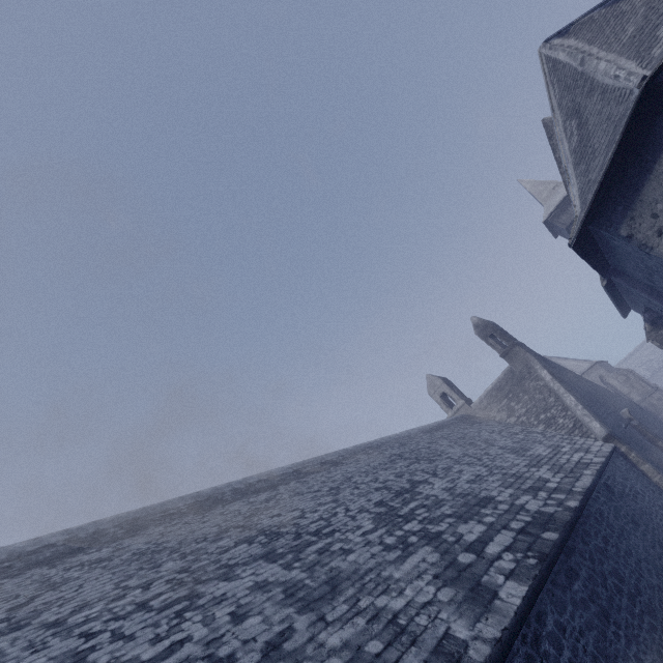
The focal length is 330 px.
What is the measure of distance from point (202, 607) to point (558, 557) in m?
6.17

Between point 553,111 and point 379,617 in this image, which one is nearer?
point 379,617

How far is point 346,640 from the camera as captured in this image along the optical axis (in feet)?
14.0

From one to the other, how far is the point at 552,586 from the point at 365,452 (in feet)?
32.6

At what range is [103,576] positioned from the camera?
638 cm

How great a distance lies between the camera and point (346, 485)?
1067 centimetres

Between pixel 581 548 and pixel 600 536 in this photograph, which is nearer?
pixel 581 548

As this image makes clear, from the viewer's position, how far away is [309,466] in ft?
43.3

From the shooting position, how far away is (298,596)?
208 inches

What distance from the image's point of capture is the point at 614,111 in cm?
711

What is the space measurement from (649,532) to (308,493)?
9.37 m

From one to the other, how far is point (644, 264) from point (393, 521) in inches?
394

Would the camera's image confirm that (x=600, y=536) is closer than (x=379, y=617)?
No

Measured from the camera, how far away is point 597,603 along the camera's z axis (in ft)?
18.9

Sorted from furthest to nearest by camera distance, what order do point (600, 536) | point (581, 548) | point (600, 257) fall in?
1. point (600, 257)
2. point (600, 536)
3. point (581, 548)

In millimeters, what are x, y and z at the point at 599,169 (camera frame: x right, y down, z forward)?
(6267, -3794, 7758)

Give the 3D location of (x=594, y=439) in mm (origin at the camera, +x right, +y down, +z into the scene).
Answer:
(11326, 4669, 14297)

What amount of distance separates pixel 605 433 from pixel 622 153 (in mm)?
11140

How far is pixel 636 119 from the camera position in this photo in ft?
22.0

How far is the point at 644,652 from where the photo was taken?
539 centimetres

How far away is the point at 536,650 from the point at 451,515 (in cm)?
323

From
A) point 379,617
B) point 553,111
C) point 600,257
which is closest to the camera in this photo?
point 379,617

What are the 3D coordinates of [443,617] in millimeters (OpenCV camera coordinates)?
(1538, 3919, 4535)
